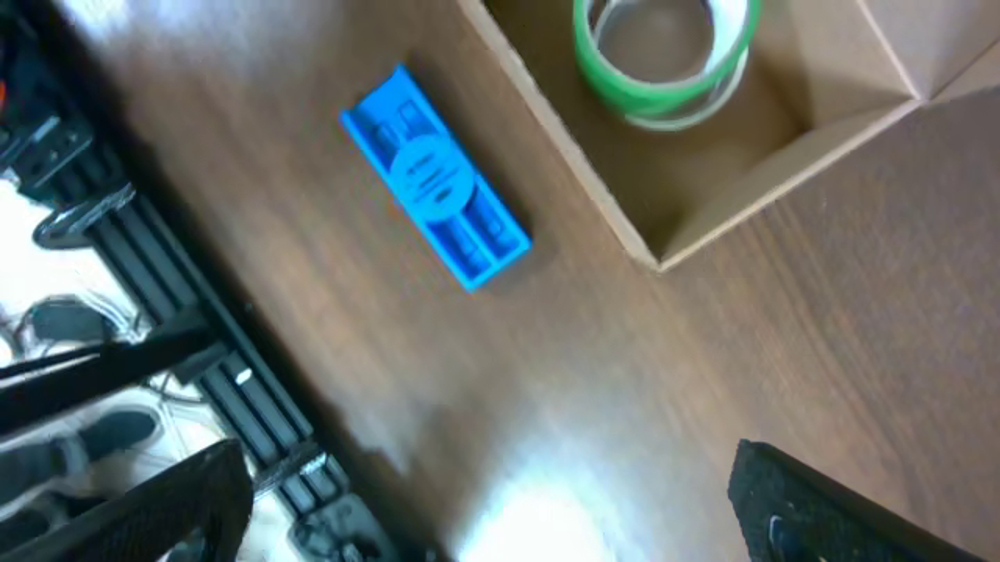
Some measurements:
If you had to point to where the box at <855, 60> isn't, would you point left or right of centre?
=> left
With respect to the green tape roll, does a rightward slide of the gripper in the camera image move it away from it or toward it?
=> toward it
